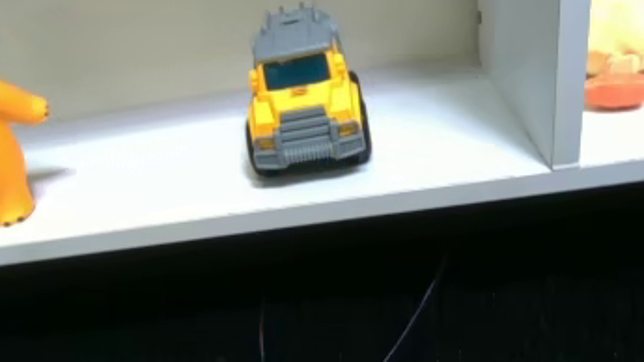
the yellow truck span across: 6 centimeters
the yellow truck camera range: 31 centimeters
